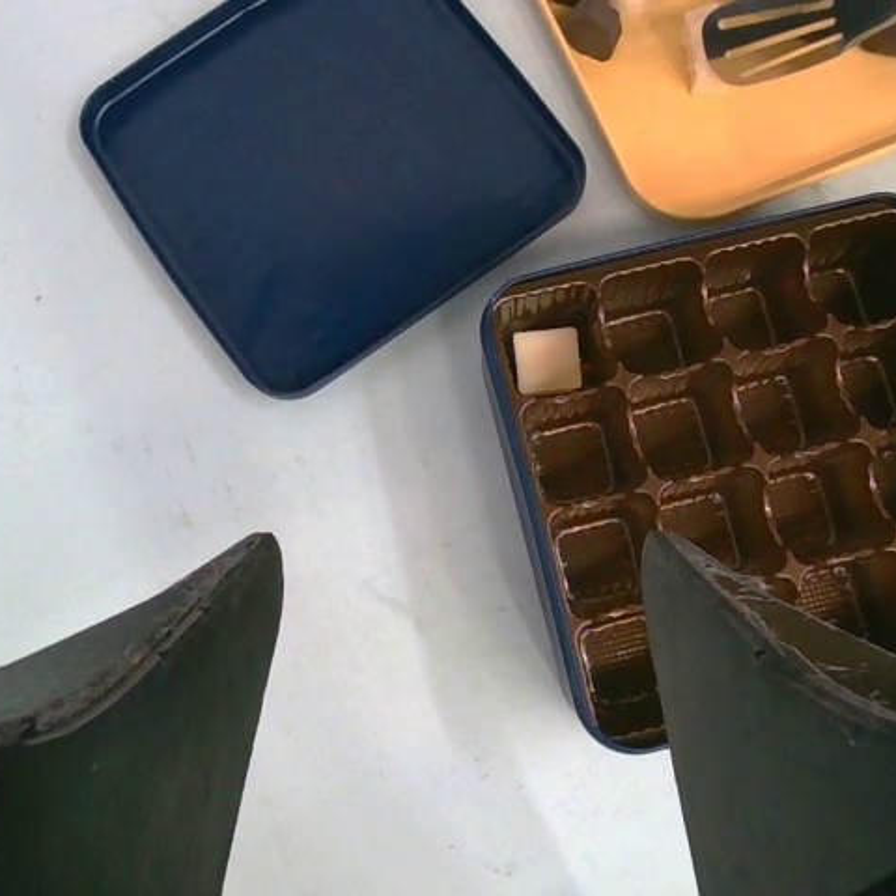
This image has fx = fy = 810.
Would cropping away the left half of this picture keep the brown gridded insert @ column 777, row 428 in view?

yes

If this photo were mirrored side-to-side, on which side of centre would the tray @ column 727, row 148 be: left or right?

left

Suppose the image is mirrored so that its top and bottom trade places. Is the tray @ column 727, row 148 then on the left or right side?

right

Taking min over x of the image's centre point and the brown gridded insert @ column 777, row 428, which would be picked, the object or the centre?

the centre

